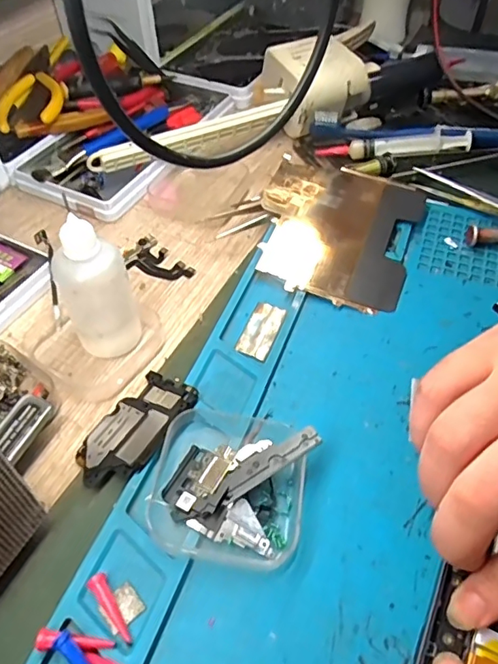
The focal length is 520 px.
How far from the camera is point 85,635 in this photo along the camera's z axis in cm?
19.4

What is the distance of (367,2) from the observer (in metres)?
0.53

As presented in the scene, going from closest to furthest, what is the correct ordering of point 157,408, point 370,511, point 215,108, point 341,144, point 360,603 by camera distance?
point 360,603 → point 370,511 → point 157,408 → point 341,144 → point 215,108

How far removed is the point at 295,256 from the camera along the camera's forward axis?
12.50 inches

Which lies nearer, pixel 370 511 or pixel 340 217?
pixel 370 511

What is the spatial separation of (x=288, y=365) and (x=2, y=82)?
35.3 cm

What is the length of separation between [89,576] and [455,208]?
31.1 cm

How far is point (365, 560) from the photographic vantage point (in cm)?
21.5

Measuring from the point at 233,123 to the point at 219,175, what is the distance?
0.129 feet

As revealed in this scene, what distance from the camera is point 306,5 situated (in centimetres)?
50.4

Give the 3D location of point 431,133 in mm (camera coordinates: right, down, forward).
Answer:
(136, -149, 388)

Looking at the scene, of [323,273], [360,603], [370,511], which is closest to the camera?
[360,603]

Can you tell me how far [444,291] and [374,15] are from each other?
38.1 centimetres

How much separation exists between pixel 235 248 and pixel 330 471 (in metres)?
0.17

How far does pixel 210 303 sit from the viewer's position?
0.31 meters

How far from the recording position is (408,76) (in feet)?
1.45

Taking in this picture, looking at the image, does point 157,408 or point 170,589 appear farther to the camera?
point 157,408

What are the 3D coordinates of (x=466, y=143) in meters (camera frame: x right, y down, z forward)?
(0.161, -0.139, 0.382)

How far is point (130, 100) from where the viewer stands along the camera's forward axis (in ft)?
1.44

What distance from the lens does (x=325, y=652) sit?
0.19 metres

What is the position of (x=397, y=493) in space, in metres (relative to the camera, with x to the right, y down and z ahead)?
(0.067, 0.072, 0.232)

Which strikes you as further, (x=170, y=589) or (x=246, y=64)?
(x=246, y=64)

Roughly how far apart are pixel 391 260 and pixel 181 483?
0.19 m
